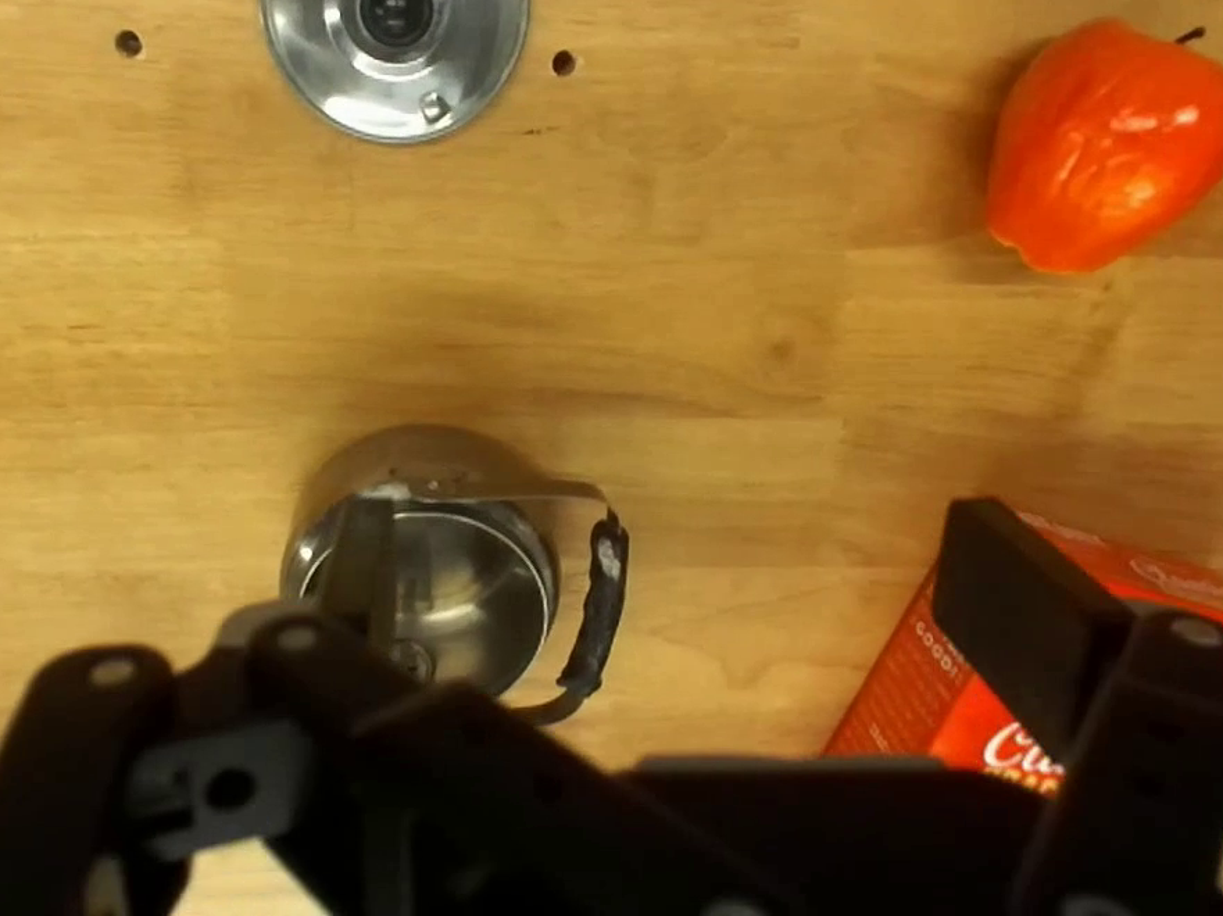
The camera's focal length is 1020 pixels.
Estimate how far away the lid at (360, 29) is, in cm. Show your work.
True size ≈ 9.1 cm
Opposite edges: (265, 29), (525, 29)
Apparent size = 525 - 265 = 260 px
Depth = focal length · true size / apparent size = 1020 · 9.1 / 260 = 35.7 cm
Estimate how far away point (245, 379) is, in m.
0.426
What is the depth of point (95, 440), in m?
0.433
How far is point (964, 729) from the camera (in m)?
0.446
